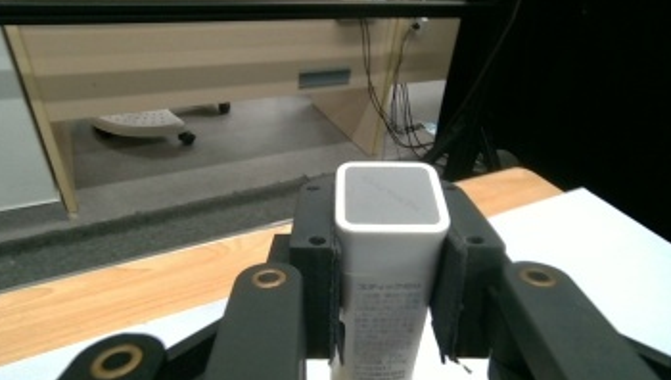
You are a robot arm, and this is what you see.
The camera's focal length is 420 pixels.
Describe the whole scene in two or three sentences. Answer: A black two-fingered gripper holds an upright white container with a rounded square top and small printed text on its side. Below it is a wooden table partly covered by a white sheet. In the background there is a light wooden desk with hanging cables, a grey floor and part of a wheeled chair base.
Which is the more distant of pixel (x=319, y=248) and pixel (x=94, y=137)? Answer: Pixel (x=94, y=137)
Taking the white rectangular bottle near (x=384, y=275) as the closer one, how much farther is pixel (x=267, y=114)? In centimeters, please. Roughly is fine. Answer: 192 centimetres
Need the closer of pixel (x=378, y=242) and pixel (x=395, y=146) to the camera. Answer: Pixel (x=378, y=242)
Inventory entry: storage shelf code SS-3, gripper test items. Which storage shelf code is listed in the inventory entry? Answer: The listed storage shelf code is SS-3.
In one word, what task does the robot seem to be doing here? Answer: Grasping
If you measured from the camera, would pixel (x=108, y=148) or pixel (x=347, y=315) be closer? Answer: Pixel (x=347, y=315)
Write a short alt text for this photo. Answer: A black robotic gripper holds a white rectangular container above a wooden table.
